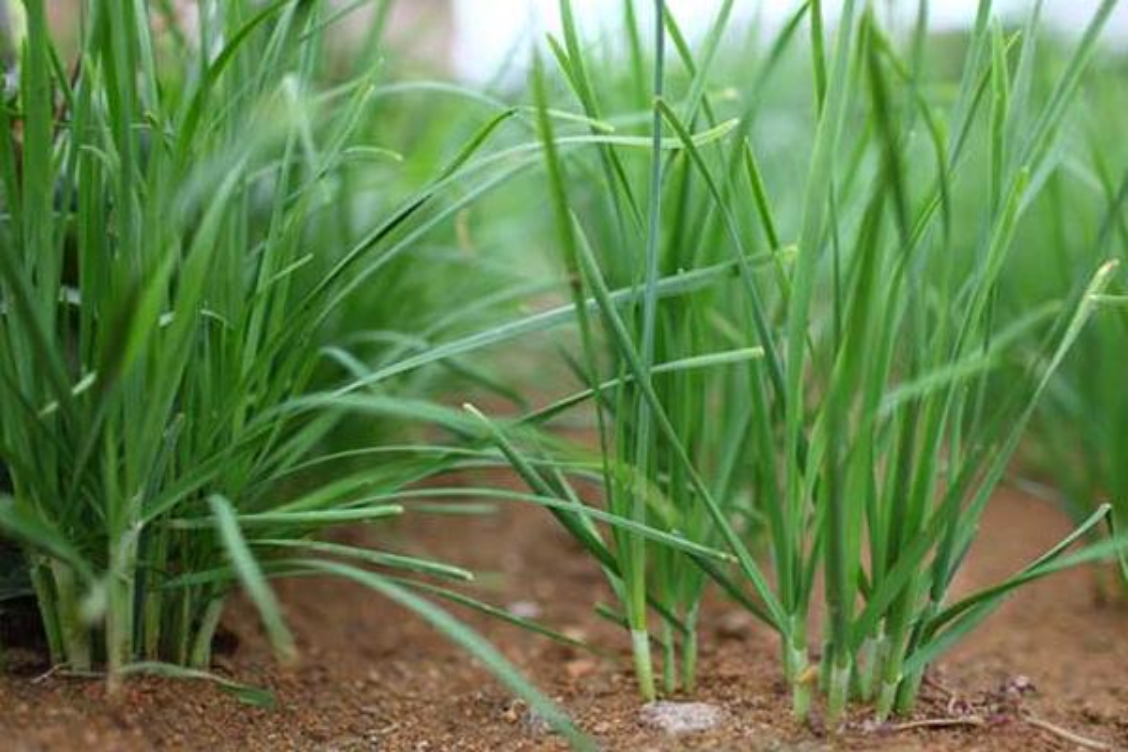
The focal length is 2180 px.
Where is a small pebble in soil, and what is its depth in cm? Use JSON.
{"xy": [679, 717], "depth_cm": 62.1}
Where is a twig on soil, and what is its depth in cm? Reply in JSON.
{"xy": [935, 722], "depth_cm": 60.4}
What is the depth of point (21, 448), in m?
0.57
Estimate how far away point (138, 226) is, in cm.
58.7
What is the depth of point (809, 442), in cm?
60.3
